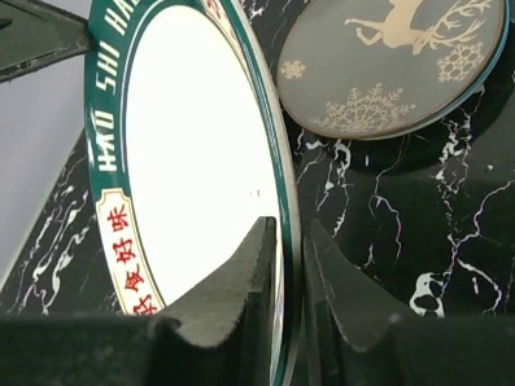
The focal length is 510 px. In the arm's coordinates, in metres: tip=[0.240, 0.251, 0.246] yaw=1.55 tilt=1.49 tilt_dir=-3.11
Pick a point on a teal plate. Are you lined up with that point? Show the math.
Teal plate: at (188, 140)
Where the gripper would land if it went straight down: (495, 376)
Offset right in the image: about -0.056 m
Offset up in the image: about 0.063 m
Image right, in the arm's axes = (cos(yaw), sin(yaw)) = (cos(1.55), sin(1.55)) = (0.021, 1.000)
Image up, in the arm's axes = (-sin(yaw), cos(yaw)) = (-1.000, 0.021)
Move = offset right * image right + offset up * image up = -0.056 * (0.021, 1.000) + 0.063 * (-1.000, 0.021) = (-0.064, -0.055) m
Target = tip + move = (0.240, 0.251) + (-0.064, -0.055) = (0.176, 0.196) m
Length of the move = sqrt((-0.064)^2 + (-0.055)^2) = 0.084 m
Lined up (within 0.02 m)? 0.084 >= 0.02, so no
